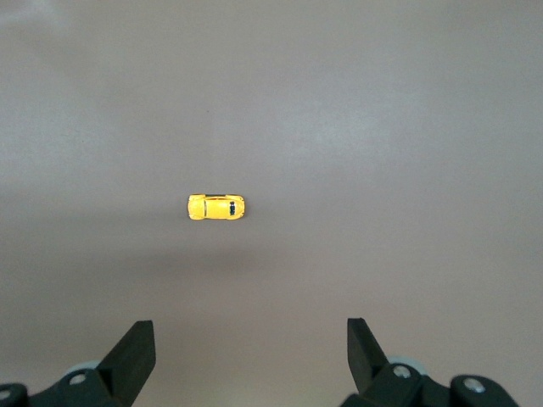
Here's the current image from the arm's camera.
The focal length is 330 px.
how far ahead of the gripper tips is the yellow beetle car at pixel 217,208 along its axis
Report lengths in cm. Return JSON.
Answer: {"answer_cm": 42.9}
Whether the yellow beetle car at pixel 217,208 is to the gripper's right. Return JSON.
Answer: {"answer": false}
